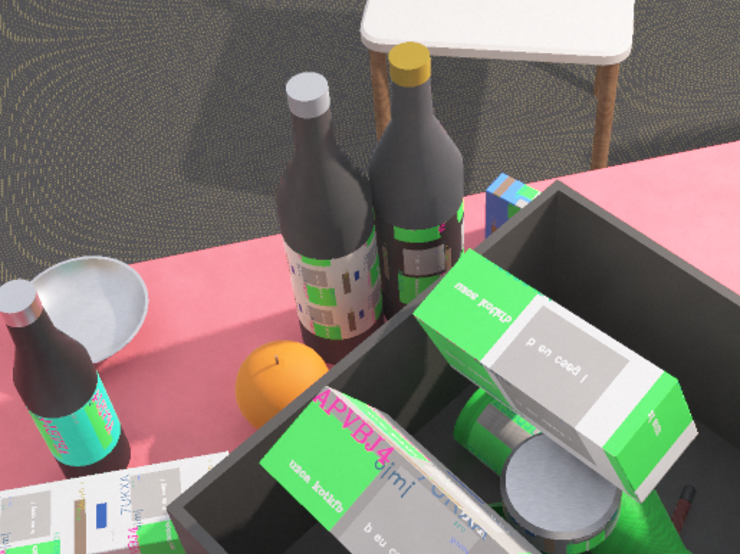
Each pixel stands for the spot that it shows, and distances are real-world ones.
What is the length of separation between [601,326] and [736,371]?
0.451 ft

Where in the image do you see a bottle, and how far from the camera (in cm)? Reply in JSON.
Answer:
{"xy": [328, 230], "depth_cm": 90.5}

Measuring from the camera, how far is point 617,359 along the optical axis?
0.767 m

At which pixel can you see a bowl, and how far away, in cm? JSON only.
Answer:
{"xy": [94, 302], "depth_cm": 111.0}

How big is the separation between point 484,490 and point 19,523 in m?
0.367

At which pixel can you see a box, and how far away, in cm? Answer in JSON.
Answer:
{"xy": [88, 533], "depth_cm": 88.9}

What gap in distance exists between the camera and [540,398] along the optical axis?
77.4 cm

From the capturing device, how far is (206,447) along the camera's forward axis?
1009 mm

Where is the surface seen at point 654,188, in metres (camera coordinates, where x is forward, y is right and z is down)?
(1.153, 0.278, -0.086)

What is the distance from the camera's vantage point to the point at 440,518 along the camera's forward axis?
2.247 feet

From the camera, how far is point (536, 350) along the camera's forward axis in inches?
31.18

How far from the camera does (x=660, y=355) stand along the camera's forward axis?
38.24 inches

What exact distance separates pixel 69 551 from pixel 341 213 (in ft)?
1.069

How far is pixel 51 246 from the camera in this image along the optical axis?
90.39 inches

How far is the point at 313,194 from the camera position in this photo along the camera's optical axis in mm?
891

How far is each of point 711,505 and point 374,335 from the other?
12.29 inches

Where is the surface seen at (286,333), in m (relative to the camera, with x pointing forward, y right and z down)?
(1.077, -0.076, 0.052)
